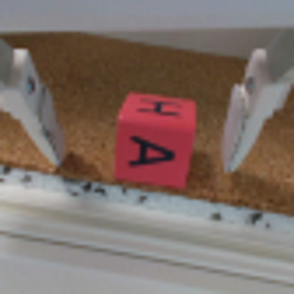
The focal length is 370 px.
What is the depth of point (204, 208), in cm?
17.9
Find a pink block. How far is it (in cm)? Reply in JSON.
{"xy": [155, 134], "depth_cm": 16.2}
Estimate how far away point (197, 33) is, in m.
0.406
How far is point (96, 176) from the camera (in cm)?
17.9
